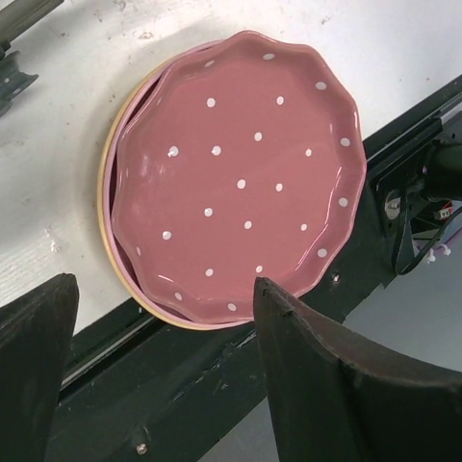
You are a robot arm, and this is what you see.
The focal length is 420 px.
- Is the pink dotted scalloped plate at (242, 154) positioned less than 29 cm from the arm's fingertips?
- yes
